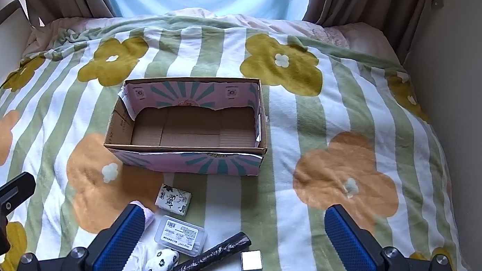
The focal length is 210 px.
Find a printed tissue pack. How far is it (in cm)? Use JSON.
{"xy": [174, 194], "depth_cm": 39.7}
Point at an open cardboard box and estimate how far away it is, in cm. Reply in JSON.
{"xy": [185, 159], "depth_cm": 38.4}
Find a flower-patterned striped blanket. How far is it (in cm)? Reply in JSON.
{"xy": [355, 117], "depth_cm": 46.7}
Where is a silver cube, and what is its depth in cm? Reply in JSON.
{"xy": [251, 263], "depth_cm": 32.1}
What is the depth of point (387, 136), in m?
0.44
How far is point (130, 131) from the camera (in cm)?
46.4
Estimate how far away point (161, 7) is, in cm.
88.0
